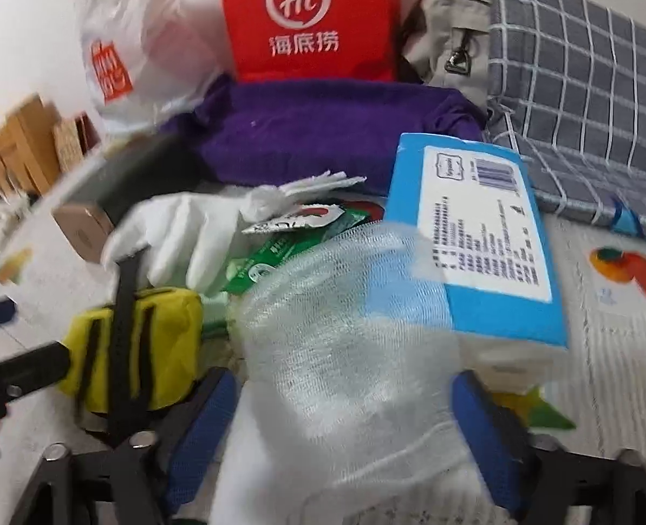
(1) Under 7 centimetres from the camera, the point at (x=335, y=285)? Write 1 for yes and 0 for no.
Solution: 0
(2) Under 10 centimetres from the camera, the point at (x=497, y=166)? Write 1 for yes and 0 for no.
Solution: 0
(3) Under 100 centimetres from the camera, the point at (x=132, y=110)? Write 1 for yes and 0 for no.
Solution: 1
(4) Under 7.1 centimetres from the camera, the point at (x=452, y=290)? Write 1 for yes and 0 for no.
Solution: 0
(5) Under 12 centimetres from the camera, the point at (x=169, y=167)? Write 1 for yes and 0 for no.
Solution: 0
